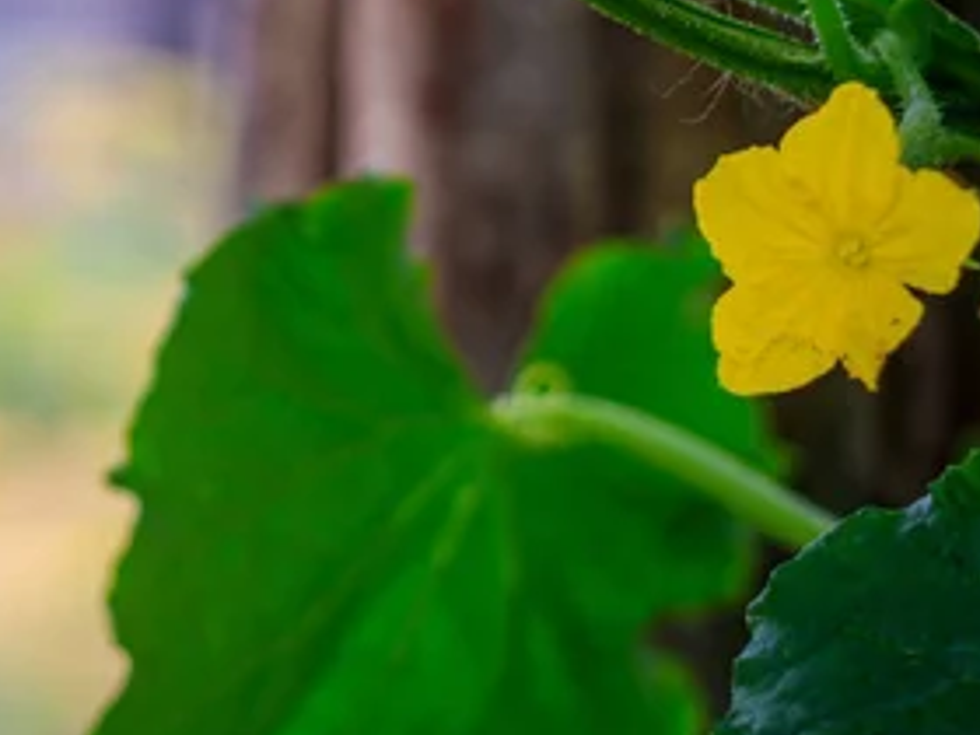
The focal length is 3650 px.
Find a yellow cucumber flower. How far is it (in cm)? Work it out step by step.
Pixel: (827, 246)
Edges: (736, 393), (897, 134)
Apparent size = sqrt((897 - 736)^2 + (393 - 134)^2) = 305 px
Actual size: about 5.0 cm
Distance from the camera = focal length * actual size / apparent size = 3650 * 5.0 / 305 = 59.8 cm
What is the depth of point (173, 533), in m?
0.926
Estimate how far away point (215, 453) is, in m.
0.938
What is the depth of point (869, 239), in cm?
59.4
